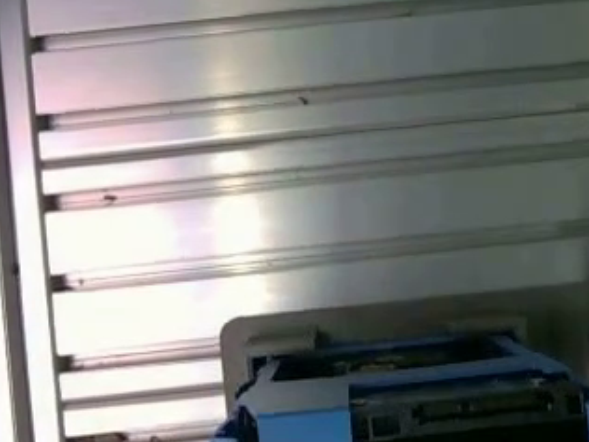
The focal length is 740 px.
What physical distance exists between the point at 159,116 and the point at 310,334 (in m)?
0.132

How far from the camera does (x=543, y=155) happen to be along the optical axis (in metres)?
0.362

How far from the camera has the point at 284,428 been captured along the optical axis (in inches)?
8.18

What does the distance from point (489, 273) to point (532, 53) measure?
11.3 cm

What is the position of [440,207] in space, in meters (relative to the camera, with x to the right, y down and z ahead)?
(0.073, -0.007, 0.364)

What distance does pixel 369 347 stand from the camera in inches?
12.63

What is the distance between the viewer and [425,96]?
36.7 cm

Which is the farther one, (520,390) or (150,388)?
(150,388)

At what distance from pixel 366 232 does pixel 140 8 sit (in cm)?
16.0

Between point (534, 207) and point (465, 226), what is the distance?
3.6 centimetres

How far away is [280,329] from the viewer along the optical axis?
0.362m

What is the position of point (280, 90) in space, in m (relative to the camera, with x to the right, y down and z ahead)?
(-0.006, -0.065, 0.372)

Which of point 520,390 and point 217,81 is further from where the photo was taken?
point 217,81

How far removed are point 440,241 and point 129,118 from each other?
0.167 metres

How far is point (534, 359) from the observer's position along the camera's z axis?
251 mm

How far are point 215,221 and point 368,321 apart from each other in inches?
3.56

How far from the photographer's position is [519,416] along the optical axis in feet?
0.680

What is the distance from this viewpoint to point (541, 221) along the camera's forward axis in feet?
1.182

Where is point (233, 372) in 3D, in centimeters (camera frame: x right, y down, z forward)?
(-2.9, 7.3, 36.1)

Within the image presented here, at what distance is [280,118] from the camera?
1.220ft
